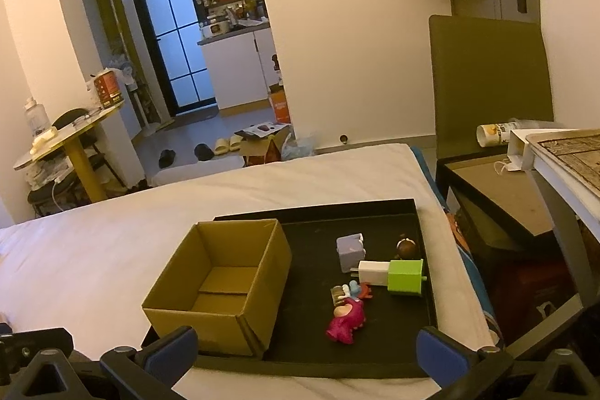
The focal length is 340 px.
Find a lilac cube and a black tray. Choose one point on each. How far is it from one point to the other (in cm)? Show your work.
Lilac cube: pixel (352, 252), depth ≈ 49.3 cm
Black tray: pixel (388, 363), depth ≈ 35.2 cm
Offset across the image ≈ 12.2 cm
Depth offset = 49.3 − 35.2 = 14.1 cm
Straight-line distance = √(offset across the image² + depth offset²) = √(12.2² + 14.1²) = 18.6 cm
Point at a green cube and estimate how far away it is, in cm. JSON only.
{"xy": [406, 277], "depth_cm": 43.2}
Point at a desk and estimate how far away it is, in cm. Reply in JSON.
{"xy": [569, 189], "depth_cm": 24.9}
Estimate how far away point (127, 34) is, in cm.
250.4
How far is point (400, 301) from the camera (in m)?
0.452
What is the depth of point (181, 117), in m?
3.092
